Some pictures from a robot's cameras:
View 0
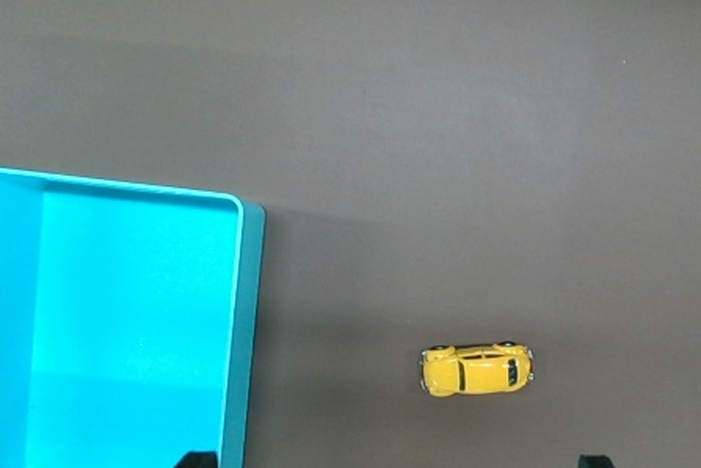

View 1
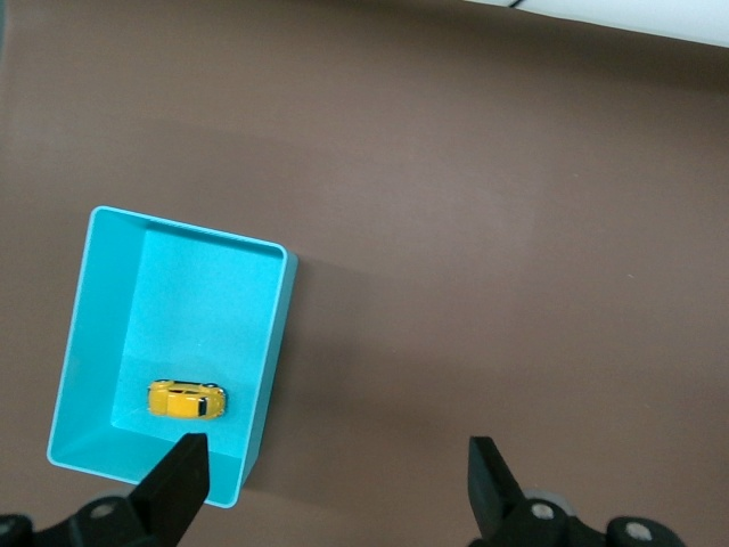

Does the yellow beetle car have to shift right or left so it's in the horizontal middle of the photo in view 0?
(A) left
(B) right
(A) left
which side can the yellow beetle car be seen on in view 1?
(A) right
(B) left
(B) left
